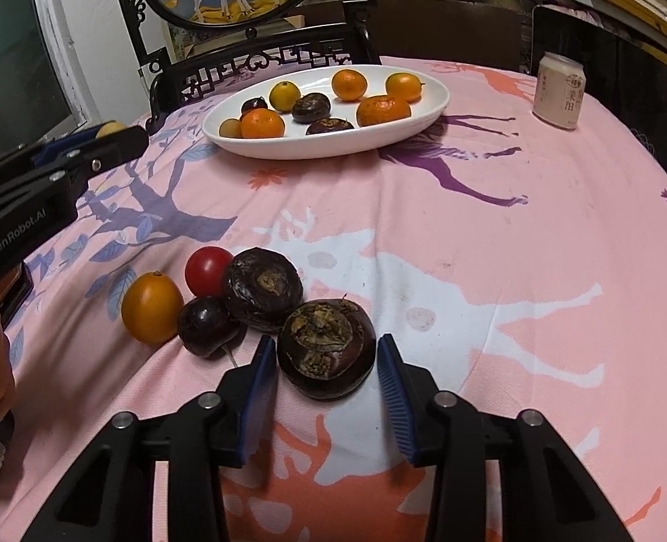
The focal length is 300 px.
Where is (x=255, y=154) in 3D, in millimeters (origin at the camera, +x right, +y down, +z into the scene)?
(-60, -90, 217)

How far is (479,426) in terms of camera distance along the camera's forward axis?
0.07 metres

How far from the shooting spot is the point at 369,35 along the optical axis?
352 millimetres

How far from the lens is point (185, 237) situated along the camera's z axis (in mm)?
197

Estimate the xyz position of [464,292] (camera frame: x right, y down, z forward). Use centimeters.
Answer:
(6.7, 1.1, 14.4)

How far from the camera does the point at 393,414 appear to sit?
0.301ft

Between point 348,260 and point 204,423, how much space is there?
11.7cm

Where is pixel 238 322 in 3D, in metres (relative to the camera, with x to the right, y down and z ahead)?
(-0.044, 0.024, 0.135)

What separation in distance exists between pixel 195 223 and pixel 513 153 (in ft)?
0.90

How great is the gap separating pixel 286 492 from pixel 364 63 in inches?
20.36

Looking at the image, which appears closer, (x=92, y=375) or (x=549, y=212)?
(x=92, y=375)

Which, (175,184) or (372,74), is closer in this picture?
(175,184)

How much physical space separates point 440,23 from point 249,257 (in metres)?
1.12

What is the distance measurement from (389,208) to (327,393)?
0.402 feet

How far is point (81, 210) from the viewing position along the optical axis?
270 mm

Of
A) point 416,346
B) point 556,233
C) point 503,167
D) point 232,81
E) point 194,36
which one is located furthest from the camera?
point 194,36

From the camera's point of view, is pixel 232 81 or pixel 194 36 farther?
pixel 194 36

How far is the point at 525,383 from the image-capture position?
0.356 ft

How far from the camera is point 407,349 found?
0.13 metres

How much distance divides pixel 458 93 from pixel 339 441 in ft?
1.34

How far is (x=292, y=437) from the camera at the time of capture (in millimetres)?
110

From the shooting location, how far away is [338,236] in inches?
7.03

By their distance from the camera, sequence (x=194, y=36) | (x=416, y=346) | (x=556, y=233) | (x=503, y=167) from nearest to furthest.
(x=416, y=346)
(x=556, y=233)
(x=503, y=167)
(x=194, y=36)
